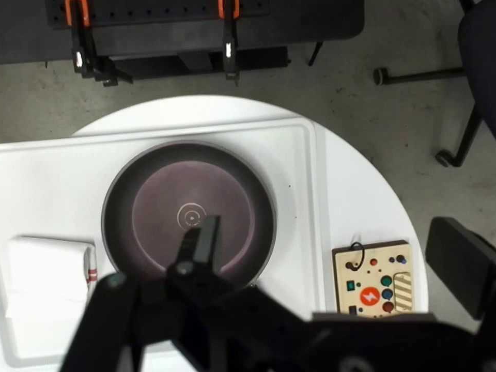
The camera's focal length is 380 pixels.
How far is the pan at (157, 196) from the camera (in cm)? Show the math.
Real size ≈ 30.0 cm
Edge pixels: (105, 206), (273, 218)
Size in the image = √((273 - 105)² + (218 - 206)²) = 168 px
Distance from the camera = focal length × real size / size in the image = 380 × 30.0 / 168 = 67.9 cm
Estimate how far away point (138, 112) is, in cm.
69.5
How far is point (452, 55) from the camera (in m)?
1.39
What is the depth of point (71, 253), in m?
0.70
